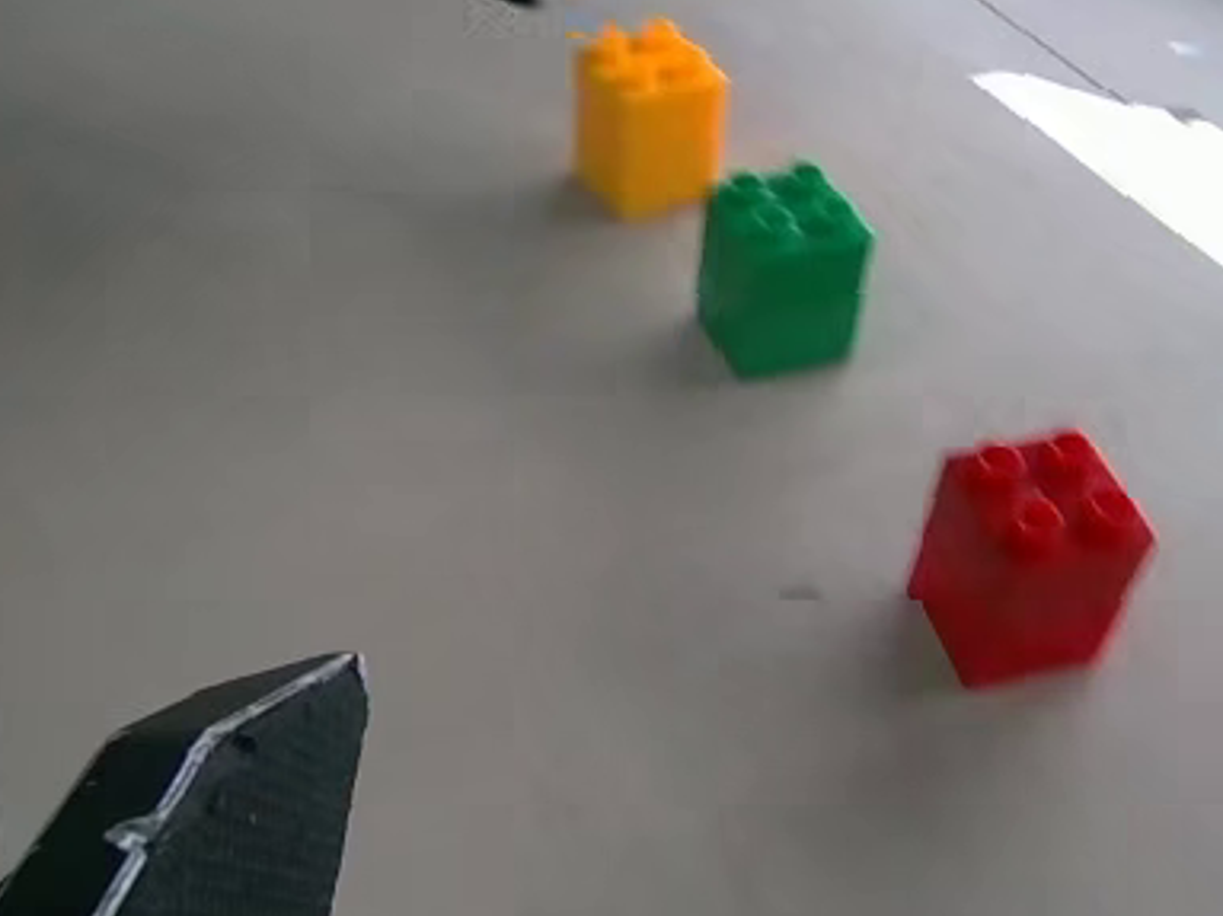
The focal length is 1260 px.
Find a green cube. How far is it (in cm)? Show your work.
Pixel: (787, 244)
Edges: (774, 372), (795, 168)
Span in the image = √((795 − 774)² + (372 − 168)²) = 205 px
Actual span ≈ 4.4 cm
Distance = focal length × actual span ÷ span in the image = 1260 × 4.4 ÷ 205 = 27.0 cm
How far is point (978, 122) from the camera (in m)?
0.364
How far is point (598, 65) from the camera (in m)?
0.305
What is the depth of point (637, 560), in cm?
24.4
